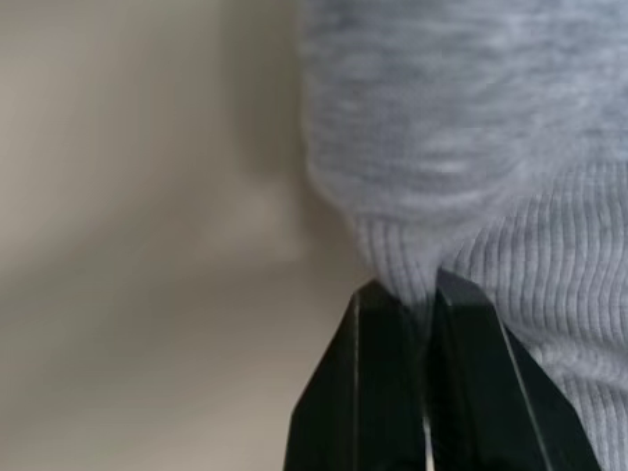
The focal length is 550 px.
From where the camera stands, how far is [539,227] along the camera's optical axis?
0.089 meters

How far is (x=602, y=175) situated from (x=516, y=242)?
0.020 m

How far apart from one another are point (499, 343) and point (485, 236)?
2.2cm

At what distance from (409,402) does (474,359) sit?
0.035 feet

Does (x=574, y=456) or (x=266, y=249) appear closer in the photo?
(x=574, y=456)

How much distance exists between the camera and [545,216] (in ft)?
0.292

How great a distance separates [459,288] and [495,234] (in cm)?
1.8

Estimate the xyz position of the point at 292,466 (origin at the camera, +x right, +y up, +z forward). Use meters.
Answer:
(-0.002, -0.026, 0.061)

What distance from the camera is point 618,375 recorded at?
0.093 m

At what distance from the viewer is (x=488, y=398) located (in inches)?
2.48

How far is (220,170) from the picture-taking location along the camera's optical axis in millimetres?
90

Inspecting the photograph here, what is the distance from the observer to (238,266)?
0.094 metres

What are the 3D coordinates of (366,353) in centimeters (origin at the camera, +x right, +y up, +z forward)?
(0.7, -1.5, 6.8)

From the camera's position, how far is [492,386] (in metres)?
0.064

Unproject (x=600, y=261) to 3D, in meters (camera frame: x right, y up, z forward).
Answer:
(0.048, -0.004, 0.090)

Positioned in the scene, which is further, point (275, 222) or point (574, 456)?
point (275, 222)

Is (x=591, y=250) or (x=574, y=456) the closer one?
(x=574, y=456)

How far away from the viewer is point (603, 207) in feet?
0.294

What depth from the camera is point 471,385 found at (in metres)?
0.064

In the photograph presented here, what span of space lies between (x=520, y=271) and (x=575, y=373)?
21 mm

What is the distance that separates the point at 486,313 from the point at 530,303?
2.1cm
